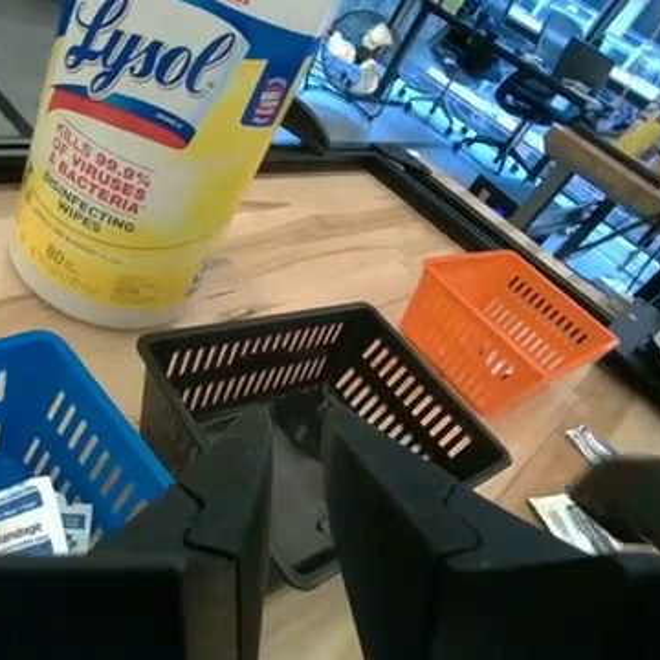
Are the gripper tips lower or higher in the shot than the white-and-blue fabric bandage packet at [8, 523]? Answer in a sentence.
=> In the shot, the gripper tips appear higher than the white-and-blue fabric bandage packet at [8, 523].
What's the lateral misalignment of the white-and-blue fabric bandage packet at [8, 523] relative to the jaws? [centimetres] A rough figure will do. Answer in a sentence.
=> The left/right displacement of the white-and-blue fabric bandage packet at [8, 523] relative to the tool tip is 8 cm to the left.
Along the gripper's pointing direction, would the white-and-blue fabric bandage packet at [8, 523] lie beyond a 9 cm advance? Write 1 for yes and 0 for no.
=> 0
